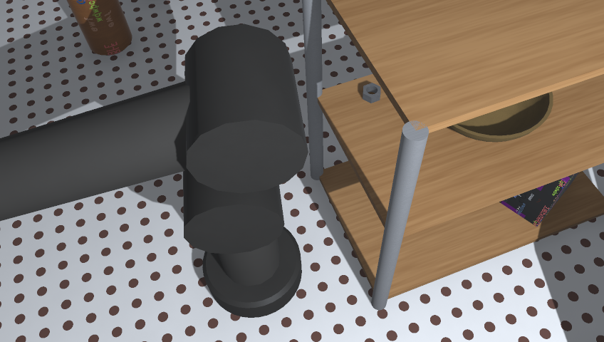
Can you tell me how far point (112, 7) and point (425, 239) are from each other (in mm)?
491

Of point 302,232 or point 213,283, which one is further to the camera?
point 302,232

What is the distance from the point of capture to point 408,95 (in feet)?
1.069

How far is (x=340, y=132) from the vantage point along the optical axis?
482 mm

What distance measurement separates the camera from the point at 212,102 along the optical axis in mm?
311

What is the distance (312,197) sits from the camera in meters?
0.609

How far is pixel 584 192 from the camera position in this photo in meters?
0.590

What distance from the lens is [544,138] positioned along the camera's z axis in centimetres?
46.8

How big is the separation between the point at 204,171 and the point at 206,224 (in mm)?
66

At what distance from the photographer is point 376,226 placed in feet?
1.892

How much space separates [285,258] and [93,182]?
0.227 metres

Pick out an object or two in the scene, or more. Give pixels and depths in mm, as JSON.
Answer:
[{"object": "nut", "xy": [373, 89], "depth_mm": 503}]

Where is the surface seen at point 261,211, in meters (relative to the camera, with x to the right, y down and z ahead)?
(-0.029, 0.029, 0.381)

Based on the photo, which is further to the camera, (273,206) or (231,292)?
(231,292)

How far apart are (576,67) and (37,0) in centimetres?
78.8

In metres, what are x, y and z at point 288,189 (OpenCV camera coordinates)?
(-0.015, 0.022, 0.616)

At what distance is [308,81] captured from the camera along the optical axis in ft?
1.611
